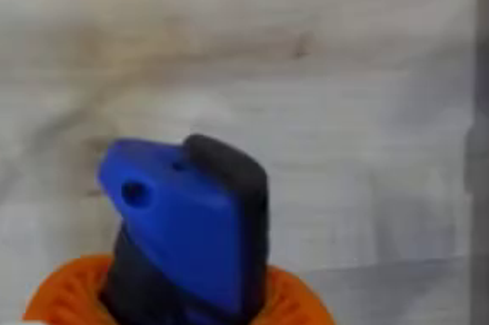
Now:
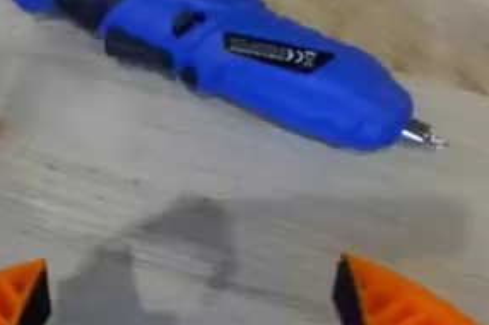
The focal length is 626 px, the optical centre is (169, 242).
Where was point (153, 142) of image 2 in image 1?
out of view
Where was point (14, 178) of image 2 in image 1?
out of view
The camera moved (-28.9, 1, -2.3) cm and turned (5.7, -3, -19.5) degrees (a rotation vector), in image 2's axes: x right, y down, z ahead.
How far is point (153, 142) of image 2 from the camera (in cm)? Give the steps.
In image 1: out of view, so can't triangulate
Estimated depth ≈ 33.3 cm
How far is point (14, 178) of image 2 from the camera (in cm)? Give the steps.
In image 1: out of view, so can't triangulate
Estimated depth ≈ 33.3 cm
